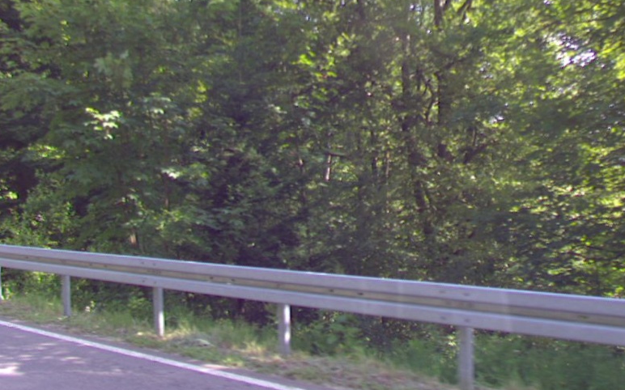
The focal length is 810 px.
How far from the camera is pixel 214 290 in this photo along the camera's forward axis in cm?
810

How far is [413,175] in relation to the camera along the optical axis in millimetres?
22127

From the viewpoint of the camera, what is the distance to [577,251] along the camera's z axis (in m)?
11.2

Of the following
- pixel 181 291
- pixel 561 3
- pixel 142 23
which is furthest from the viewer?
pixel 561 3

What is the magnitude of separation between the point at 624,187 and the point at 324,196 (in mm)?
6020

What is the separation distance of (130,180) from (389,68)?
8.44m

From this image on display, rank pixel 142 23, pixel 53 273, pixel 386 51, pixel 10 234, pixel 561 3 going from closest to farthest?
pixel 53 273, pixel 142 23, pixel 561 3, pixel 386 51, pixel 10 234

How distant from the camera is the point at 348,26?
20.3 meters

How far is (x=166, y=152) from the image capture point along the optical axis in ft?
45.8

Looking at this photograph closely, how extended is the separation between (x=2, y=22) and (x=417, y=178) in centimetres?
1315

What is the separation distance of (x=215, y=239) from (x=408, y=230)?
673 cm

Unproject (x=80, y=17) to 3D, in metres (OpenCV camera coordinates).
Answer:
(-3.74, -2.78, 13.01)

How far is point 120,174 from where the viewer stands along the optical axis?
14.9 meters

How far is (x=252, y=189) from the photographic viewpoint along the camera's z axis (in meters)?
14.3

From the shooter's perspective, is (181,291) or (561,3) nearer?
(181,291)

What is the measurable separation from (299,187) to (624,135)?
6.22 m

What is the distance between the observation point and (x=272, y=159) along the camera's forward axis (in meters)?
14.7

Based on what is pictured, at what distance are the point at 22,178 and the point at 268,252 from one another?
45.9 feet

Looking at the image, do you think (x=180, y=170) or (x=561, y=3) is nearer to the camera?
(x=180, y=170)

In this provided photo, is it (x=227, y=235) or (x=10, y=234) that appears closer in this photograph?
(x=227, y=235)

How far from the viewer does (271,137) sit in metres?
17.1

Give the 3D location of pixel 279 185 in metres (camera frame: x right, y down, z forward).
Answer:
(-0.61, -0.17, 15.23)

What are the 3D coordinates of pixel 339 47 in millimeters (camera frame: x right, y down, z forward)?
(640, -3390, 18964)
